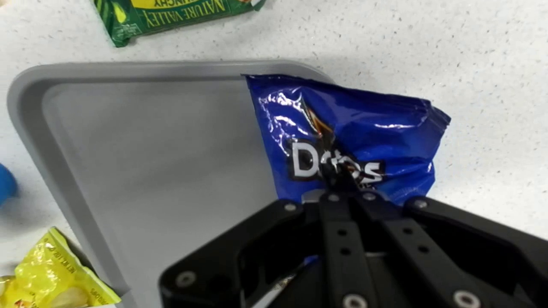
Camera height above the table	25.5cm
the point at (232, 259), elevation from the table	19.6cm
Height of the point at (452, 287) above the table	20.9cm
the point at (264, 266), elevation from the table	18.6cm
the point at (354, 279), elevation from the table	20.7cm
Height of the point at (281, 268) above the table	18.0cm
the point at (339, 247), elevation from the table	19.4cm
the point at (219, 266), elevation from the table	19.9cm
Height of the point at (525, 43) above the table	0.0cm
